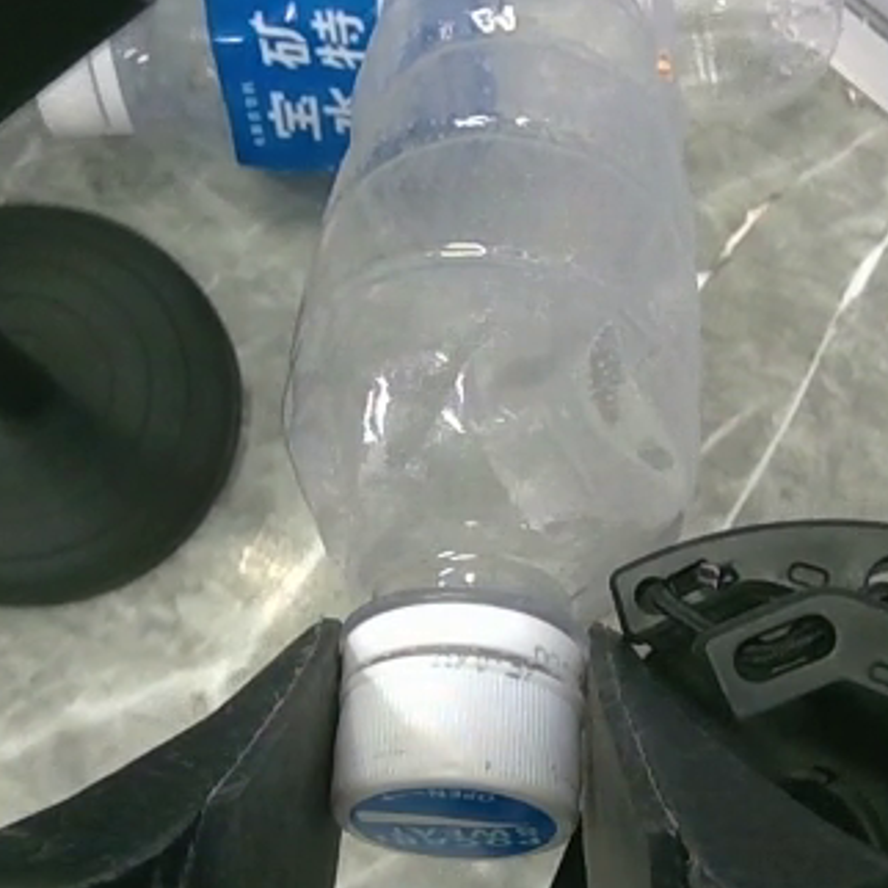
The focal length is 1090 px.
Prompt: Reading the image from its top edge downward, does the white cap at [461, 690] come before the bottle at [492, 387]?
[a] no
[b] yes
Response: a

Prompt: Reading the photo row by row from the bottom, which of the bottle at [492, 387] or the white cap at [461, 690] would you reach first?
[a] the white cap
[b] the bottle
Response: a

